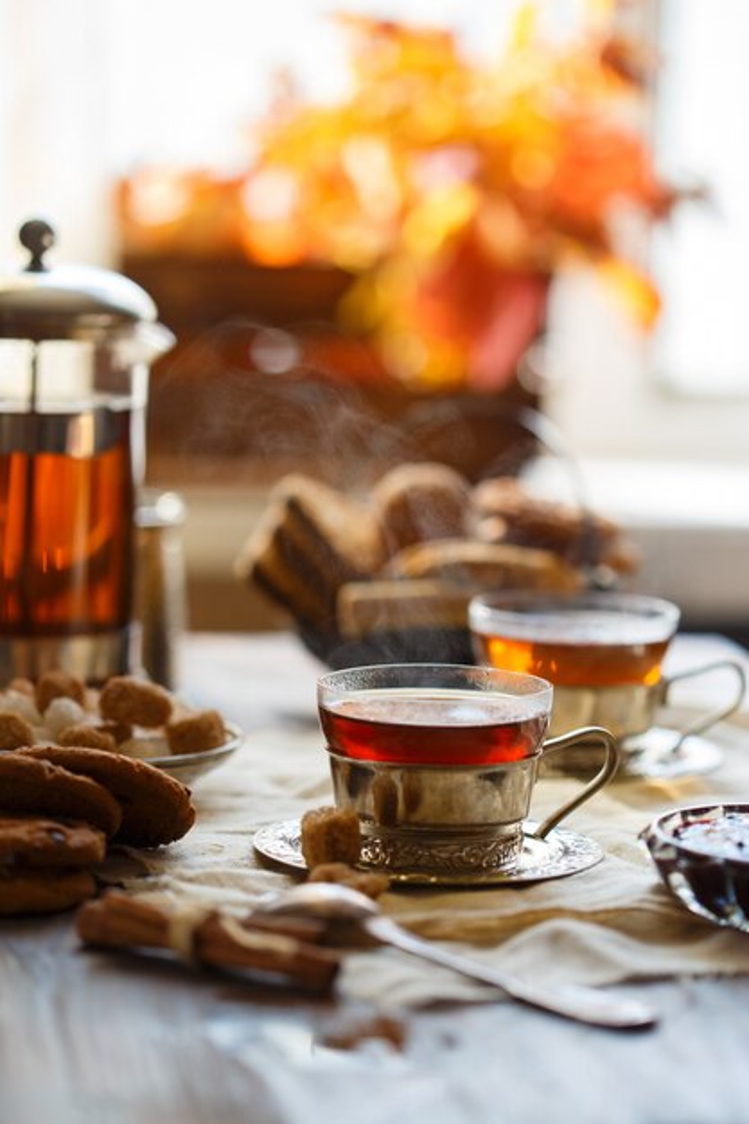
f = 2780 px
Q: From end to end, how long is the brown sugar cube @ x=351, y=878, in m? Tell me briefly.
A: It measures roughly 0.028 meters.
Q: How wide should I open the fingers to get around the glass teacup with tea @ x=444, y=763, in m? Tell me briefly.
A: Looks like 0.102 meters.
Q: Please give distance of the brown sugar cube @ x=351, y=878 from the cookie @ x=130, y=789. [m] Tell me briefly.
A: Somewhere around 0.103 meters.
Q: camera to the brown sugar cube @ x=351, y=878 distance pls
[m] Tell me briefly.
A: Maybe 0.970 meters.
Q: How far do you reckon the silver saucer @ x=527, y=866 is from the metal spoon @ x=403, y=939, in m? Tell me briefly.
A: About 0.126 meters.
